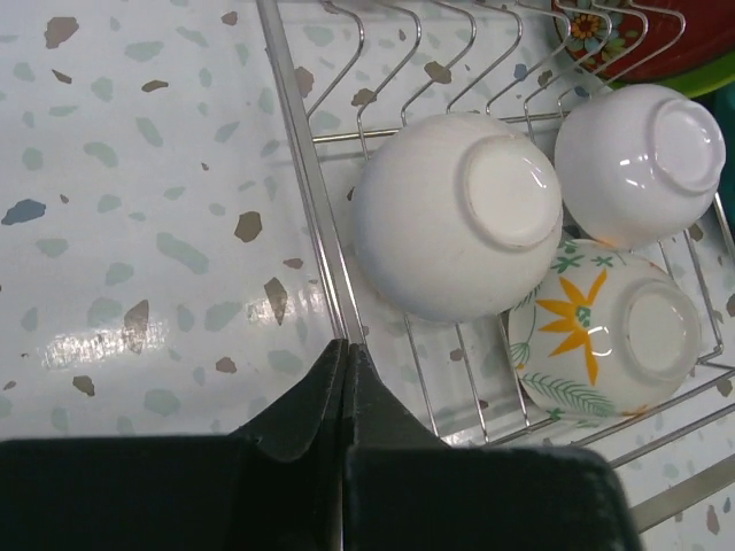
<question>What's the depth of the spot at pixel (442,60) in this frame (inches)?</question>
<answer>~12.5 inches.</answer>
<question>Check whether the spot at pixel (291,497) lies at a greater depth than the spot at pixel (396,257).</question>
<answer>No.</answer>
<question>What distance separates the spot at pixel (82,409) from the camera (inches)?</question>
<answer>~8.6 inches.</answer>
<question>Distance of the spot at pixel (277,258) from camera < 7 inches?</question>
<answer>No.</answer>
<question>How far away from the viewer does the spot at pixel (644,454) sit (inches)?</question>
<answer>~12.5 inches.</answer>
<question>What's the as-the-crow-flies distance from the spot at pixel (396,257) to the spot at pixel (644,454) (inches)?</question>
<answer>~10.1 inches.</answer>
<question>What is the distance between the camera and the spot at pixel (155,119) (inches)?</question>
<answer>~9.9 inches.</answer>
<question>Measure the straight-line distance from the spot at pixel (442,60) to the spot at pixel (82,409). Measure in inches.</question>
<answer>~12.2 inches.</answer>
